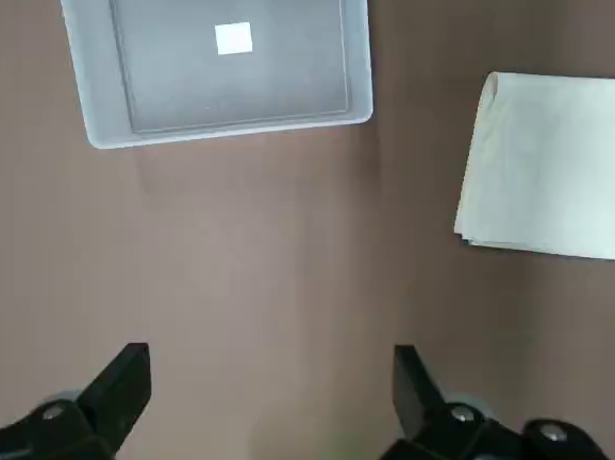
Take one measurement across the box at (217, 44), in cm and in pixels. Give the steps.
Physical span ≈ 33.1 cm
Opposite edges: (72, 52), (369, 36)
Span in pixels = √((369 − 72)² + (52 − 36)²) = 297 px
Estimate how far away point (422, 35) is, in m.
0.534
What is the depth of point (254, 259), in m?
0.596
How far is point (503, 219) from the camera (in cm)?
56.7
